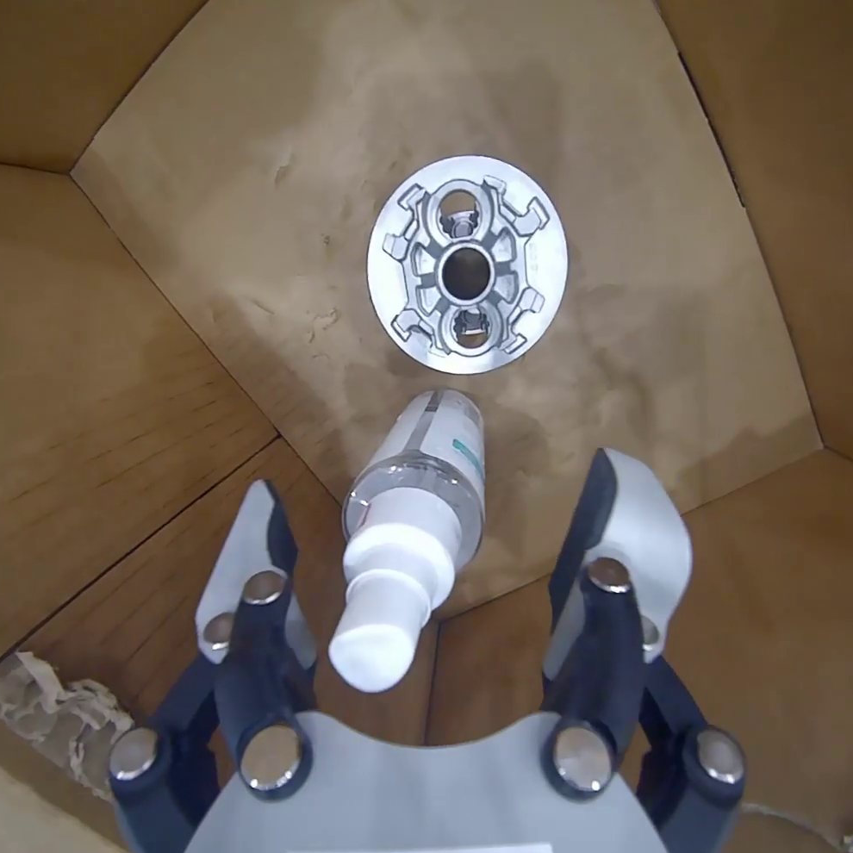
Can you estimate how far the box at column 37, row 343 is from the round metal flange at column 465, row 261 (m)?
It comes to 0.146 m.

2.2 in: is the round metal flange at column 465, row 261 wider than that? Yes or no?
yes

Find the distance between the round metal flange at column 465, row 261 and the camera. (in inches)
Its depth is about 6.2 in.

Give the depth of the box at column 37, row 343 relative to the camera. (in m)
Around 0.126 m.

